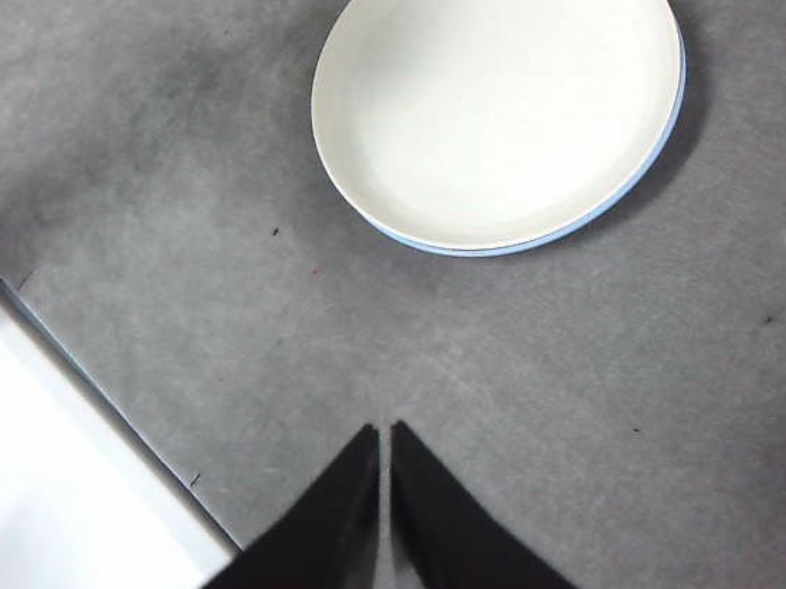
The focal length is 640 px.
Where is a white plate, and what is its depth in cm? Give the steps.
Location: (498, 90)
Edges: (312, 103), (680, 103)
Size in the image = 680 − 312 = 368 px
Physical size ≈ 20.4 cm
Depth = focal length × physical size / size in the image = 640 × 20.4 / 368 = 35.5 cm
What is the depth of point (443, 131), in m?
0.384
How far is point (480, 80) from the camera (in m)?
0.386
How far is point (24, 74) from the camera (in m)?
0.561
